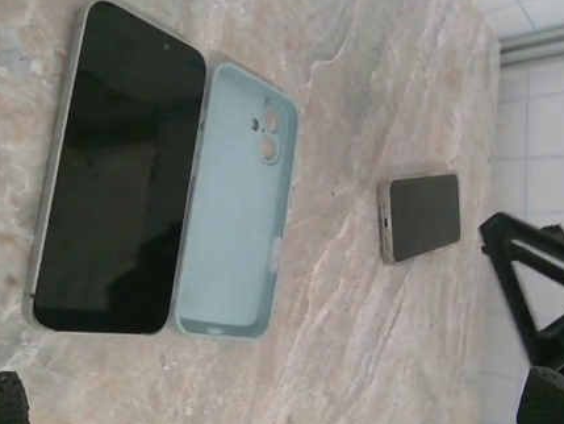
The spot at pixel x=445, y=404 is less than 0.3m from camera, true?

no

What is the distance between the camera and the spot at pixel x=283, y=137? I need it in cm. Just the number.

33.6

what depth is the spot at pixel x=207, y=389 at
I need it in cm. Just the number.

28.1

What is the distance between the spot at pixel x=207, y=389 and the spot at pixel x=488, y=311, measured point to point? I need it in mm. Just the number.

525

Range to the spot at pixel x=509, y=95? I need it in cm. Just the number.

74.4

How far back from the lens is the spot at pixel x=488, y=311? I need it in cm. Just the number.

69.7

